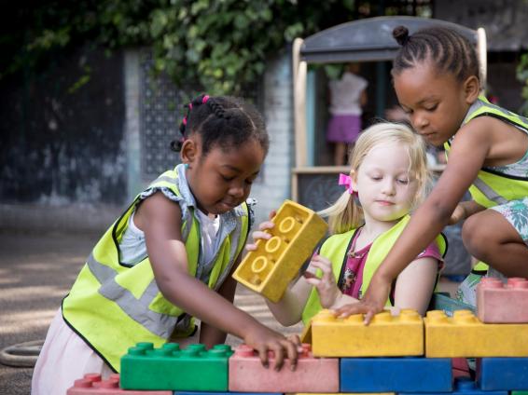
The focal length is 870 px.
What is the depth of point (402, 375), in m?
2.281
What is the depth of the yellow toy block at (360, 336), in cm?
227.9
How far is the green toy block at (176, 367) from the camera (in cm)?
231.1
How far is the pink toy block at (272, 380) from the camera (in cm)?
229.5
